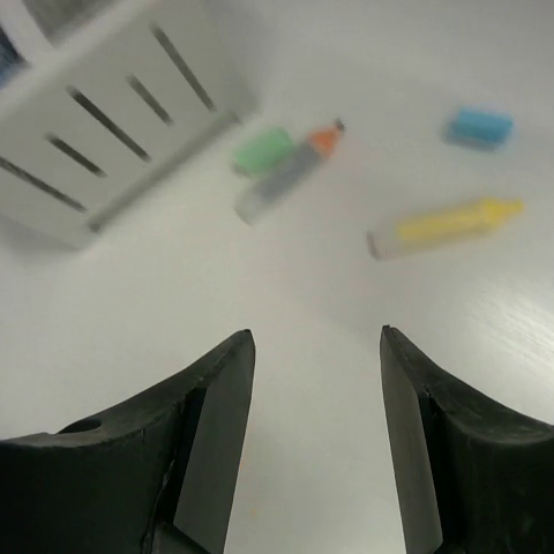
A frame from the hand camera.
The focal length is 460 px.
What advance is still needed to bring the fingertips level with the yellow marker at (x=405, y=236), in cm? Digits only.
15.0
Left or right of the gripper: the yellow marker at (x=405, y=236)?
right
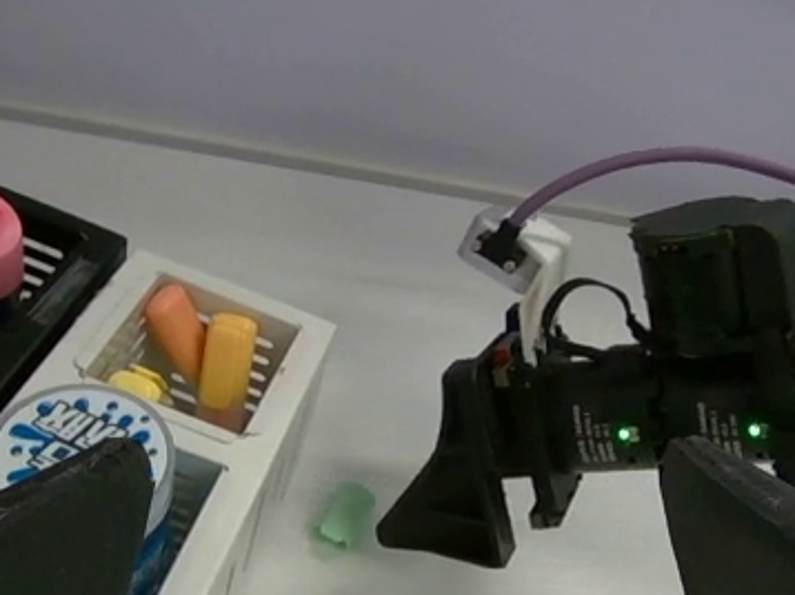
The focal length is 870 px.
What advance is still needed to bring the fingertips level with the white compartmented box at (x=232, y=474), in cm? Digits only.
10.7
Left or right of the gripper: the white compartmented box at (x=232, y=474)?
left
